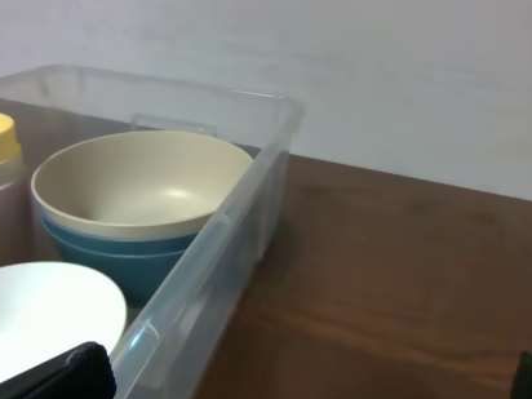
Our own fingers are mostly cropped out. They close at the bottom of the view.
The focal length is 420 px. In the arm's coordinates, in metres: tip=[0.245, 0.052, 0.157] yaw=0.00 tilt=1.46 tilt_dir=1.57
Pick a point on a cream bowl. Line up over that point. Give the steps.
Cream bowl: at (143, 186)
Where the gripper would land: below the image
Gap right in the image ~ -0.155 m
Gap up in the image ~ 0.304 m
Image right, in the arm's axes = (cos(yaw), sin(yaw)) = (cos(0.00), sin(0.00)) = (1.000, 0.000)
Image up, in the arm's axes = (-sin(yaw), cos(yaw)) = (0.000, 1.000)
Move = gap right * image right + gap up * image up = -0.155 * (1.000, 0.000) + 0.304 * (0.000, 1.000) = (-0.155, 0.304) m
Goal = tip + move = (0.245, 0.052) + (-0.155, 0.304) = (0.090, 0.356) m
Distance to move = sqrt((-0.155)**2 + 0.304**2) = 0.341 m
Lined up before the move (within 0.02 m)? 0.341 >= 0.02, so no
